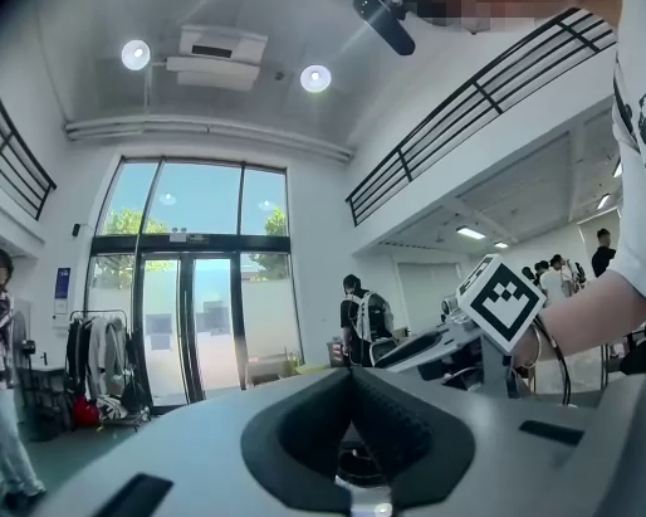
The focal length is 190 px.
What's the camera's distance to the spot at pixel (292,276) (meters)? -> Roughly 3.842 m.
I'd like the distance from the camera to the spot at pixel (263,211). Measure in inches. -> The depth is 163.5 in.
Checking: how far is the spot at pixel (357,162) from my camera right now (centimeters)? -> That's 472.5 cm.
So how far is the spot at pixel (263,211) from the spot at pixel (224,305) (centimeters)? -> About 211.3 cm apart.
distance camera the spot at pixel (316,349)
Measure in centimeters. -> 340.0 cm or so.
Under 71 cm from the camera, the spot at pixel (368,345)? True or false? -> false
